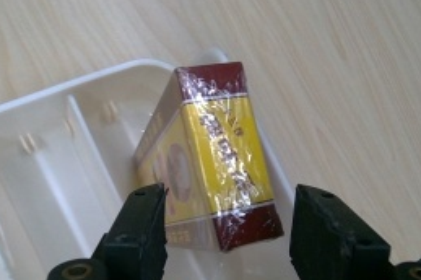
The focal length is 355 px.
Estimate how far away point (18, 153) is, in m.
0.20
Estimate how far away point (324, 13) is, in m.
0.28
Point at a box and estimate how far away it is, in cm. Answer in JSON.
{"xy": [217, 143], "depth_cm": 11.1}
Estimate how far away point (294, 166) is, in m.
0.26
